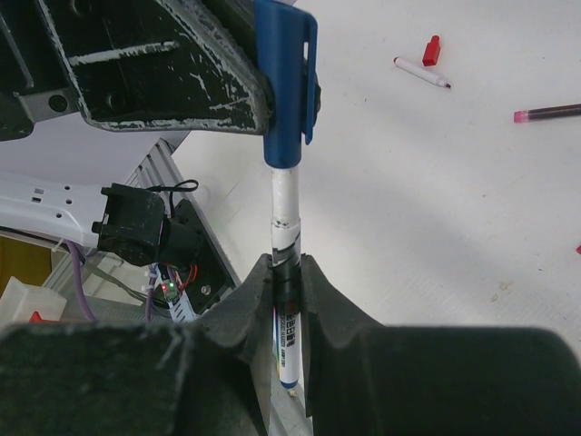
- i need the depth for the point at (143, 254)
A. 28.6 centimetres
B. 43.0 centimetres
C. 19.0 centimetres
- B.
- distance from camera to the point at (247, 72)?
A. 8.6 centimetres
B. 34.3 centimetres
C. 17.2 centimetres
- A.
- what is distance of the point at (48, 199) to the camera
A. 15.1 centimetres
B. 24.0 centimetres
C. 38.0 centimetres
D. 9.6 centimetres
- C.
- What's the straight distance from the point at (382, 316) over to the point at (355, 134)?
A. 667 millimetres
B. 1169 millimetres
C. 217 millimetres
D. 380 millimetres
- C.
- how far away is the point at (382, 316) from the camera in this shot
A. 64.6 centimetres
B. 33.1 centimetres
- B.
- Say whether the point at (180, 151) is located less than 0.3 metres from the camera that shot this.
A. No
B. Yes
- A.
